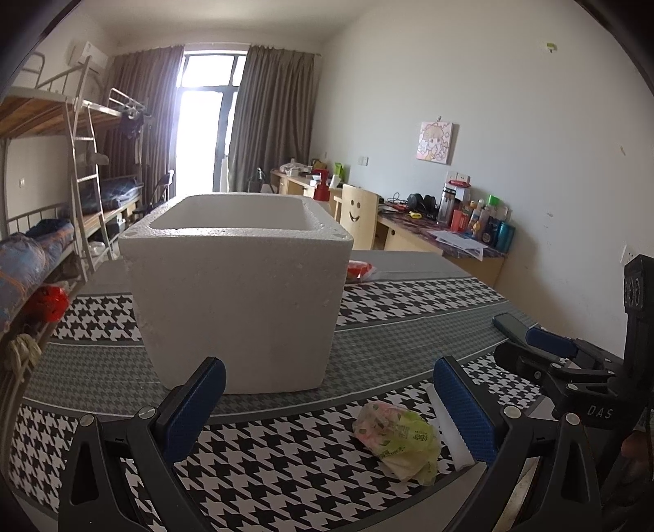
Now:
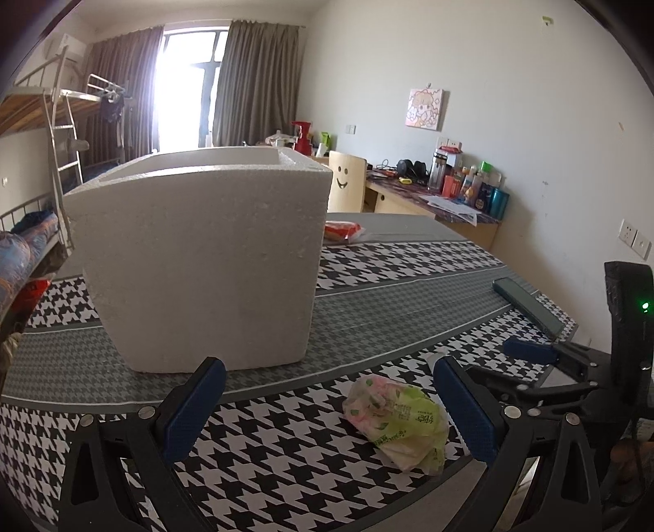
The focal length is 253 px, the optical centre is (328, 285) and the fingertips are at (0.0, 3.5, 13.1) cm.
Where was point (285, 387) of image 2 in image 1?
[304, 409]
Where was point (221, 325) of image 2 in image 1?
[255, 356]
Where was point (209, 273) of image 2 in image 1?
[249, 316]
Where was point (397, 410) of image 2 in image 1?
[398, 430]
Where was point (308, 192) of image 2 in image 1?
[334, 256]
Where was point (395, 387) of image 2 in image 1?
[397, 411]
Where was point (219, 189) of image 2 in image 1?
[263, 251]
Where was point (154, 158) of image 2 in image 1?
[190, 201]
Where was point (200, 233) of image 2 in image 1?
[246, 284]
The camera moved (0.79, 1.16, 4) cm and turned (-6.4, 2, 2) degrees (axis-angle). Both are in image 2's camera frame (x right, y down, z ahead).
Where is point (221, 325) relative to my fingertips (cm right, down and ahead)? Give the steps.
Match in image 1: (255, 356)
Lens distortion: too large to triangulate
Depth by eye ≈ 16.4 cm
Right of the camera ≈ -7.5 cm
Down from the camera ≈ 2.8 cm
Offset = (right, down, depth) - fingertips = (-7.5, 2.8, 16.4) - (0.0, 3.5, 13.1) = (-7.5, -0.7, 3.3) cm
Between the fingers? no
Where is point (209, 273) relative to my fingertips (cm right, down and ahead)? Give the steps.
Match in image 1: (249, 316)
Lens distortion: too large to triangulate
Depth by eye ≈ 13.9 cm
Right of the camera ≈ -7.2 cm
Down from the camera ≈ -0.7 cm
Offset = (right, down, depth) - fingertips = (-7.2, -0.7, 13.9) - (0.0, 3.5, 13.1) = (-7.2, -4.2, 0.8) cm
Between the fingers? no
